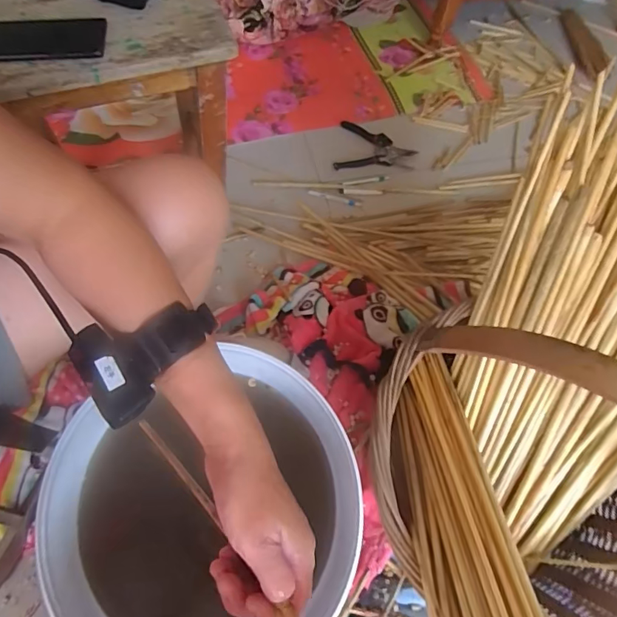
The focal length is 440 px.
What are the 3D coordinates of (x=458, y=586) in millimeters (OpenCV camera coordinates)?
(142, 268, 471)

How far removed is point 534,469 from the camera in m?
0.574

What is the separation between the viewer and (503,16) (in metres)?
1.393

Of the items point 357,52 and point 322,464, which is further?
point 357,52

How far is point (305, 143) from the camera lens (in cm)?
105.2

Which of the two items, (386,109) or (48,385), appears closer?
(48,385)

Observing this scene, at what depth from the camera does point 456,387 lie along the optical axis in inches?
23.73

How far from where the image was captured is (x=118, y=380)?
293 mm

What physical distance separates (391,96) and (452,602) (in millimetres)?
1080

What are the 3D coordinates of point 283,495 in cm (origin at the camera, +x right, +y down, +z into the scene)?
(-1.9, 12.6, 31.2)

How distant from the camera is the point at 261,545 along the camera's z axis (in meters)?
0.287

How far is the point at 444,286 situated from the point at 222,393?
66.6 cm

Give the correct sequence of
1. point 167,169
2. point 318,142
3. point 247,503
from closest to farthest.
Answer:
point 247,503 → point 167,169 → point 318,142

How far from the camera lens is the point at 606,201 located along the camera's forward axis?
54.5 cm

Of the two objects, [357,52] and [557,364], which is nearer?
[557,364]

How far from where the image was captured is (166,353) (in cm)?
30.9

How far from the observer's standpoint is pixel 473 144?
112.1 centimetres

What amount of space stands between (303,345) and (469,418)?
30.7 centimetres

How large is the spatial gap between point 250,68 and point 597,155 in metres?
0.887

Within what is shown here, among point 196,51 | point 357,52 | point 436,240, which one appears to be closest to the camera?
point 196,51

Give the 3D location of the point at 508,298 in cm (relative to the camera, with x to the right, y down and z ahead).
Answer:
(24.4, -1.5, 57.7)

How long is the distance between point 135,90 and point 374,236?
566mm

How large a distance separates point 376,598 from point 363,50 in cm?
128.1
